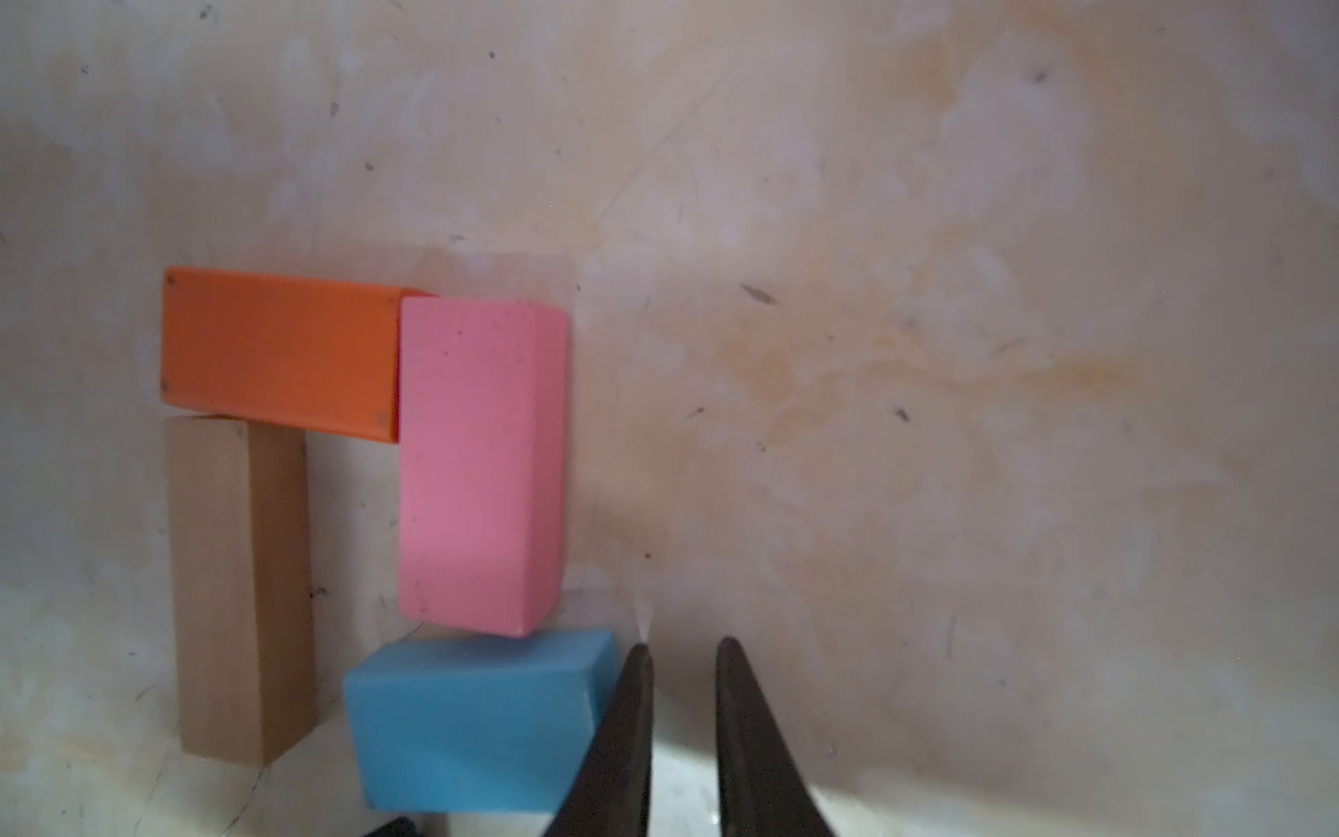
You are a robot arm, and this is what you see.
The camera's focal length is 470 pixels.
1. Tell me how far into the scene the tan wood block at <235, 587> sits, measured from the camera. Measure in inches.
4.2 in.
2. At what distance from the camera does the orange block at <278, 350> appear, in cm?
9.8 cm.
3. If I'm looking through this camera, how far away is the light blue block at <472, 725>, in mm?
94 mm.
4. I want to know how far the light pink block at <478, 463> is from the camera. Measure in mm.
90 mm.
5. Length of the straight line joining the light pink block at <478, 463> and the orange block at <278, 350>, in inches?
2.0 in.
